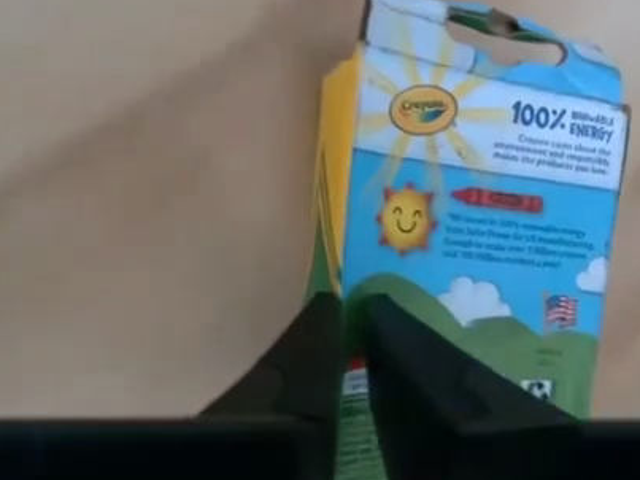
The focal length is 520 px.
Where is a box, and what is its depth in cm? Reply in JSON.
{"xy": [472, 145], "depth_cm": 10.5}
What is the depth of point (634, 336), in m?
0.153
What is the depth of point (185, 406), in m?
0.121
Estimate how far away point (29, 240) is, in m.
0.110
